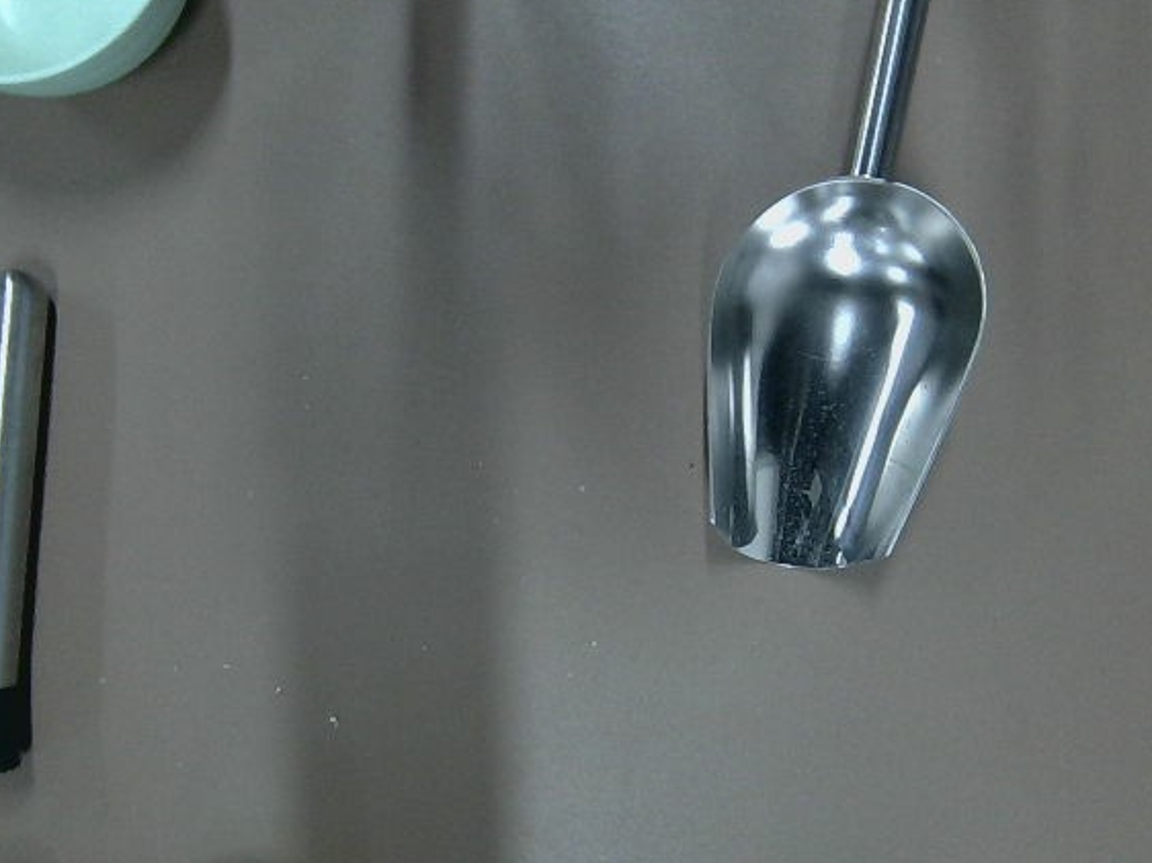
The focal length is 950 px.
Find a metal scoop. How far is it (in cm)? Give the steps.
Location: (851, 292)
Edges: (742, 239), (983, 320)
Apparent size = sqrt((983 - 742)**2 + (320 - 239)**2) = 254 px
Actual size ~ 9.0 cm
Depth = focal length * actual size / apparent size = 950 * 9.0 / 254 = 33.7 cm
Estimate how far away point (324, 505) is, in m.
0.396
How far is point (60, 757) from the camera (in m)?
0.403
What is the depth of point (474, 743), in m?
0.389
